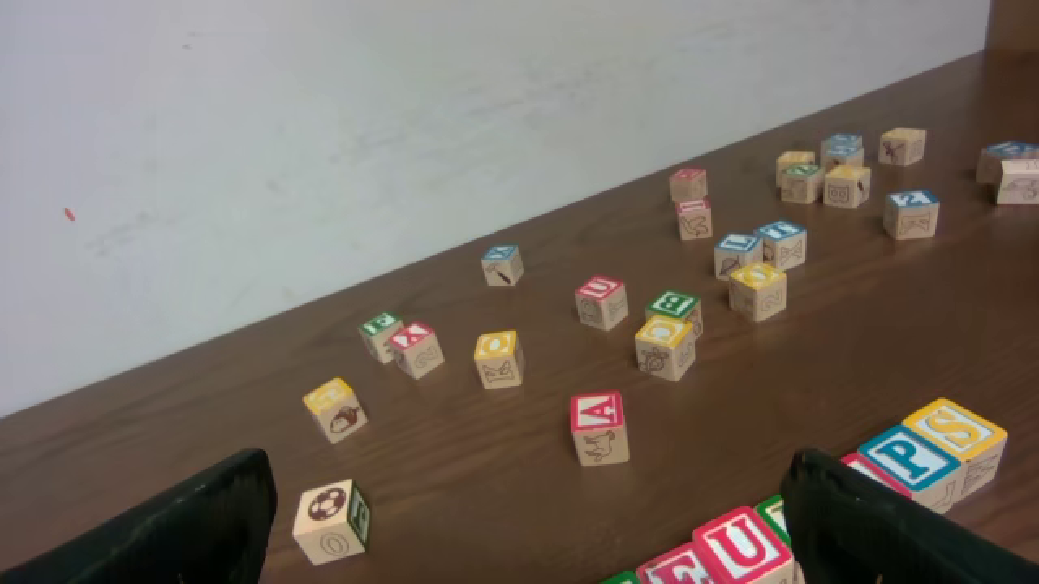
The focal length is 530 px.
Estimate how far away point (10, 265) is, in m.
0.482
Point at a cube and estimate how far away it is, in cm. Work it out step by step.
Location: (596, 427)
Endpoints: (595, 393), (603, 464)
Apparent size = √((603 − 595)² + (464 − 393)²) = 71 px
Physical size ≈ 4.1 cm
Distance = focal length × physical size / apparent size = 530 × 4.1 / 71 = 30.6 cm
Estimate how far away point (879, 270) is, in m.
0.409
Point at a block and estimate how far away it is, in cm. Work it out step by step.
Location: (333, 513)
Endpoints: (292, 533), (369, 512)
Apparent size = √((369 − 292)² + (533 − 512)²) = 80 px
Physical size ≈ 4.2 cm
Distance = focal length × physical size / apparent size = 530 × 4.2 / 80 = 27.8 cm
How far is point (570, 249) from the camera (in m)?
0.562
